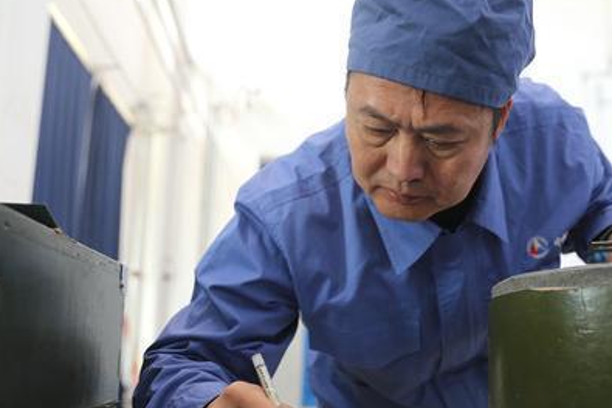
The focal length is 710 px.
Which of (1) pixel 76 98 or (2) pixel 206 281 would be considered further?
(1) pixel 76 98

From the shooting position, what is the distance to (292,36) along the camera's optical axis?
13.8 ft

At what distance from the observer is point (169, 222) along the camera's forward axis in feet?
15.4

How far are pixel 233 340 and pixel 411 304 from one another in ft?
0.92

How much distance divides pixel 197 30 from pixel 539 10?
1.98m

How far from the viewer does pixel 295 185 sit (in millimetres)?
1143

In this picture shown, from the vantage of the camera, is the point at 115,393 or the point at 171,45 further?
the point at 171,45

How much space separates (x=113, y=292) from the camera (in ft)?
3.13

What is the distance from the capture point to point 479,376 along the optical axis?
4.09 ft

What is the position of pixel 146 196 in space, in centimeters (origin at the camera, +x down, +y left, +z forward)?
(-5, 104, 481)

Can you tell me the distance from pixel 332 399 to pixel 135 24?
11.2 ft

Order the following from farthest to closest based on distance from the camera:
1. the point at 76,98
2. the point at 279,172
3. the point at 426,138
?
the point at 76,98 > the point at 279,172 > the point at 426,138

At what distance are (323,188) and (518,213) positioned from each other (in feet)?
1.10

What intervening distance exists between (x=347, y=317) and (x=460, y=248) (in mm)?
209

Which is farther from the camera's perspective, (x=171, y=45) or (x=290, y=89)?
(x=290, y=89)

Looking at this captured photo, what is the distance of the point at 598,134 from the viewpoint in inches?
152

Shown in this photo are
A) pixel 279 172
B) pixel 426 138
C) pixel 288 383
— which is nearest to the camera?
pixel 426 138

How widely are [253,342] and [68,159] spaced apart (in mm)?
2638

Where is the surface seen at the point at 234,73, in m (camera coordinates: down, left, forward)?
(-0.81, 0.44, 4.54)

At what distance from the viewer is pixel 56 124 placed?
3.31m

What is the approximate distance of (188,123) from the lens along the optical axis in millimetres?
4732

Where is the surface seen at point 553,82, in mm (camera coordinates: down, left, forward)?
(-686, -1406, 3971)

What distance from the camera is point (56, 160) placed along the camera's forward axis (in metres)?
3.33
